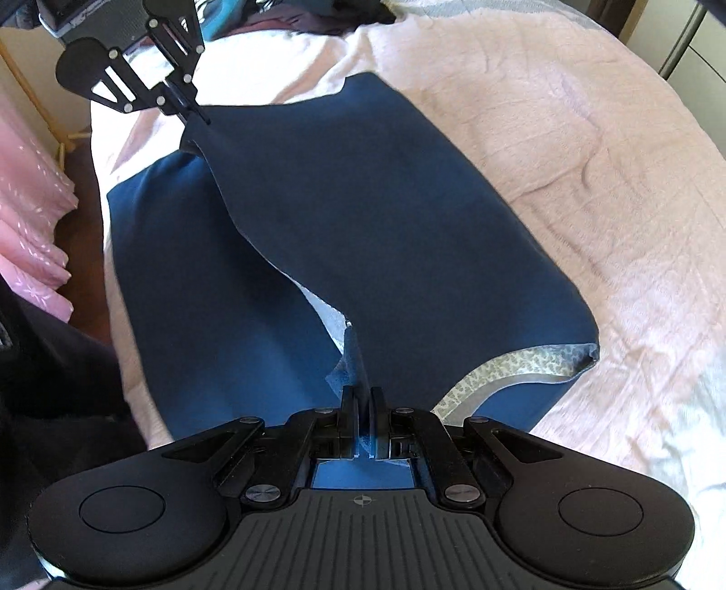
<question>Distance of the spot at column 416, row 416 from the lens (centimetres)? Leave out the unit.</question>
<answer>9.6</answer>
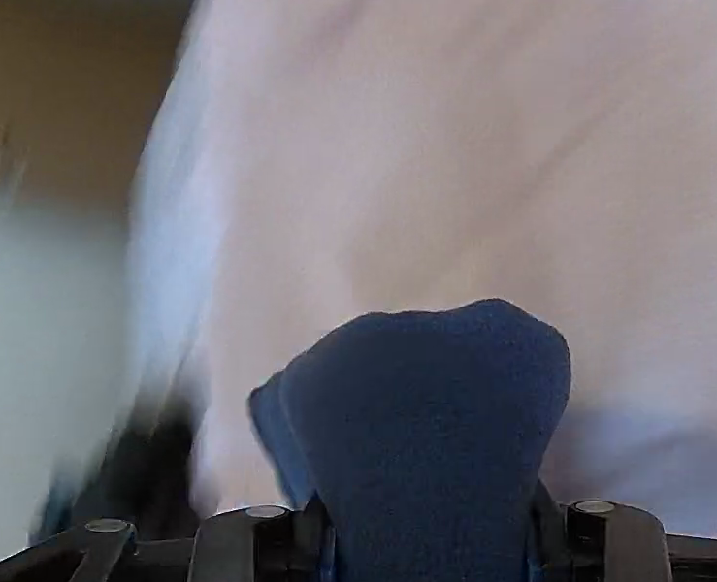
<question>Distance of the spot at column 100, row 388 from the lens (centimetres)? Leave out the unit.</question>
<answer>195.9</answer>
